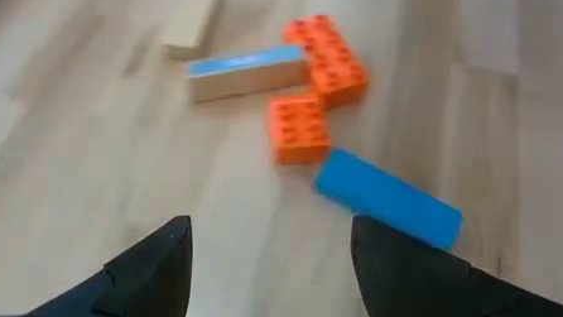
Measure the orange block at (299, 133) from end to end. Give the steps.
Real span ≈ 4.1 cm
Opposite edges: (295, 94), (302, 163)
Span in pixels = √((302 − 295)² + (163 − 94)²) = 69 px
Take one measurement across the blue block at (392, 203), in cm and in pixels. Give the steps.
Real span ≈ 7.6 cm
Opposite edges: (322, 166), (456, 237)
Span in pixels = √((456 − 322)² + (237 − 166)²) = 152 px
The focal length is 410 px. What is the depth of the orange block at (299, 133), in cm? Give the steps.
Depth = focal length × real span / span in pixels = 410 × 4.1 / 69 = 24.4 cm
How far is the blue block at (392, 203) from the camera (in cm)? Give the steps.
Depth = focal length × real span / span in pixels = 410 × 7.6 / 152 = 20.5 cm
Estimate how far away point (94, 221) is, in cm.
23.0
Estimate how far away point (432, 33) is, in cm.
29.5
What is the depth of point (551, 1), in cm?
30.8
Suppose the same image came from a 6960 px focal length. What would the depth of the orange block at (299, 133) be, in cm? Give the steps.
Depth = focal length × real span / span in pixels = 6960 × 4.1 / 69 = 413.6 cm
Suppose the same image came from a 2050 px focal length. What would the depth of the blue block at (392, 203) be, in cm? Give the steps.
Depth = focal length × real span / span in pixels = 2050 × 7.6 / 152 = 102.5 cm
